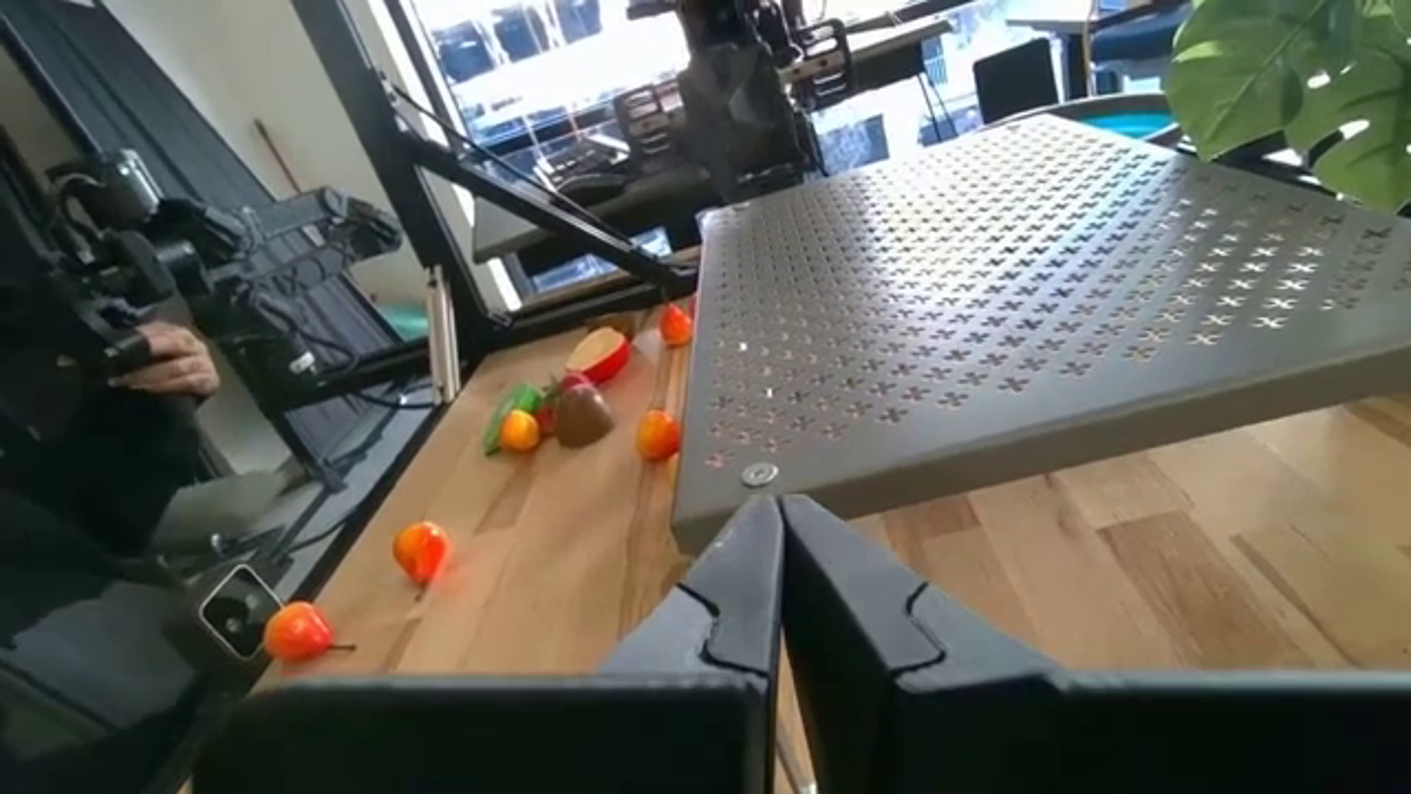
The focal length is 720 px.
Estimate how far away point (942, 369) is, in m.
0.204
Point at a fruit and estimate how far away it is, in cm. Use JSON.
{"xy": [424, 543], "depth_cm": 43.9}
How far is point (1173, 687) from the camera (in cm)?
3.4
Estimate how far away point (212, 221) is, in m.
0.707
